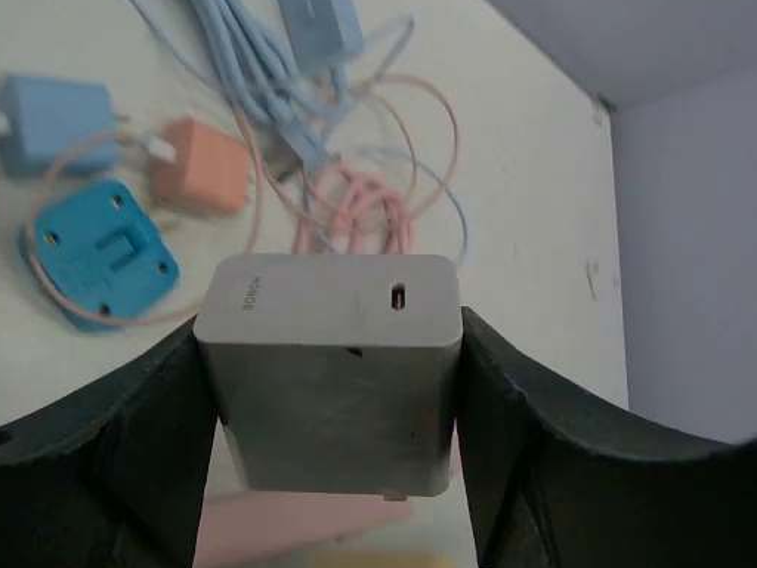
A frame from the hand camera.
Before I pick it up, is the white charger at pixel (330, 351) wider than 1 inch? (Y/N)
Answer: Y
